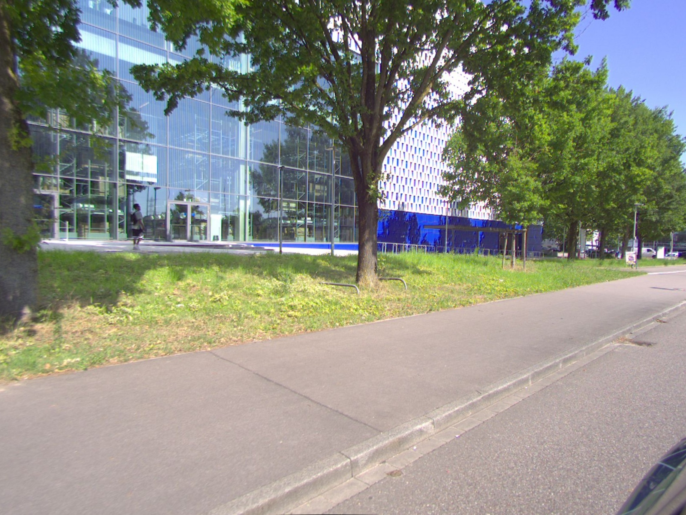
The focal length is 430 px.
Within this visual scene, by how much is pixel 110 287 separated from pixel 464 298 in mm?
8120

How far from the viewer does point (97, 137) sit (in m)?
6.44

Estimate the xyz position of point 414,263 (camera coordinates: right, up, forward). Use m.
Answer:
(2.88, -0.24, 17.23)

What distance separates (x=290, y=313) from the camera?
299 inches

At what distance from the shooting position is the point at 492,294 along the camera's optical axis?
1157cm

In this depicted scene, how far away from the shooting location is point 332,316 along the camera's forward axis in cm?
765

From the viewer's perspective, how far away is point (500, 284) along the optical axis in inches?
532

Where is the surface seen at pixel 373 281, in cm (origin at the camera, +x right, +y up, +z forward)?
(83, -63, 1166)

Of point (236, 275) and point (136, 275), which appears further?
point (236, 275)

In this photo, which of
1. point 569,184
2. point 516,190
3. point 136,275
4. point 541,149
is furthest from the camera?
point 541,149

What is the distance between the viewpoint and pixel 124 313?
6.99 m

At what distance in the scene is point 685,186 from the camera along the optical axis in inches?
1741

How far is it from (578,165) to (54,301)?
30.6 metres

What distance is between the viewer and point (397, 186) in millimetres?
39308

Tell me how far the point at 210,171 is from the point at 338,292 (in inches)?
714

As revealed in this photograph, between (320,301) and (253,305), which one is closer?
(253,305)

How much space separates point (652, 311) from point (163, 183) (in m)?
22.4

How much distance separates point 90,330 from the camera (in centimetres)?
591

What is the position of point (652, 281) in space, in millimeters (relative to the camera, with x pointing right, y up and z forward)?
(13521, -1003, 19103)

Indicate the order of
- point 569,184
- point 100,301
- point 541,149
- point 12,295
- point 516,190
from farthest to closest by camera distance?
point 541,149, point 569,184, point 516,190, point 100,301, point 12,295

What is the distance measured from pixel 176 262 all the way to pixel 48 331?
249 inches

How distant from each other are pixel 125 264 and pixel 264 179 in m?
31.8

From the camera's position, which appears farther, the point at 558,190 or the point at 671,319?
the point at 558,190
